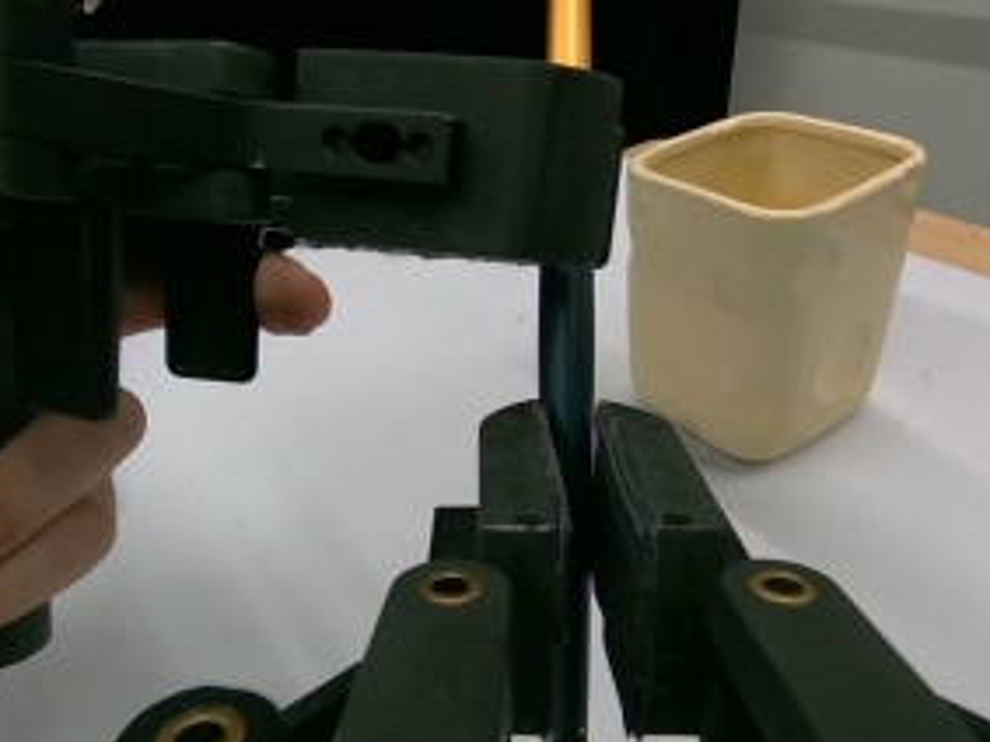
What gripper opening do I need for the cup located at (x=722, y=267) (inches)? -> Maybe 3.9 inches.
